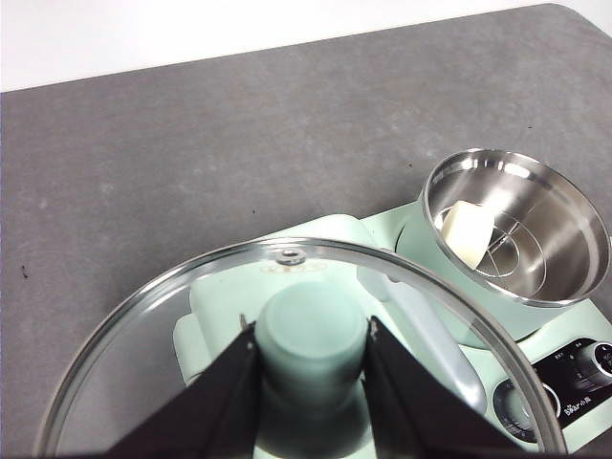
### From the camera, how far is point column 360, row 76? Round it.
Close to 26 inches.

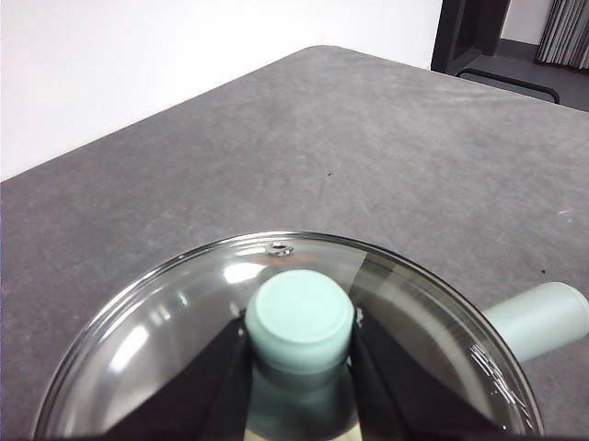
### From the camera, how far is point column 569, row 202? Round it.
Close to 18 inches.

